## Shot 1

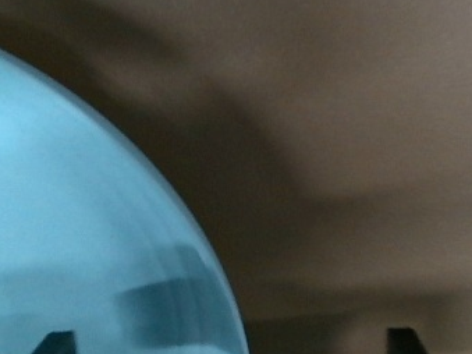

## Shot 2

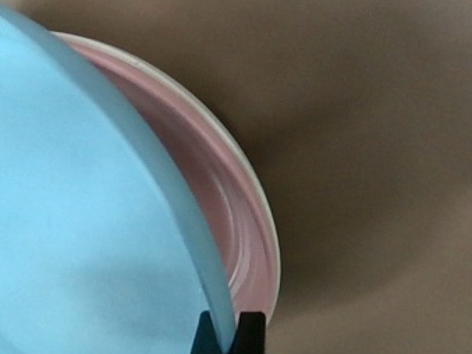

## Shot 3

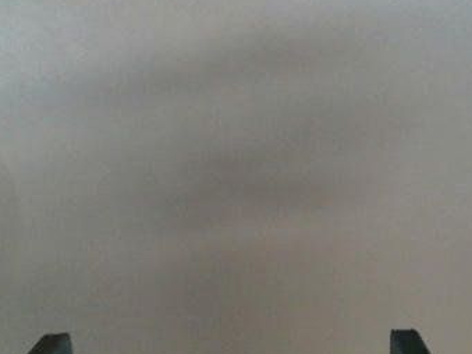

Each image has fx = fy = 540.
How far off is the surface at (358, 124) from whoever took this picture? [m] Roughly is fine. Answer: 0.39
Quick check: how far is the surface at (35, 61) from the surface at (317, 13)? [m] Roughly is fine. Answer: 0.23
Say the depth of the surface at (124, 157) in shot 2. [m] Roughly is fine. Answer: 0.16
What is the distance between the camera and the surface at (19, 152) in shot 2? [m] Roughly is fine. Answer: 0.18
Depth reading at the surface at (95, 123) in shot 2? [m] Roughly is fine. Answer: 0.16
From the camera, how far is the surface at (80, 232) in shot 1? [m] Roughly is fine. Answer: 0.15
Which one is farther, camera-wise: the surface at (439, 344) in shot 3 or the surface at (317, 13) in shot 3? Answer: surface at (439, 344) in shot 3
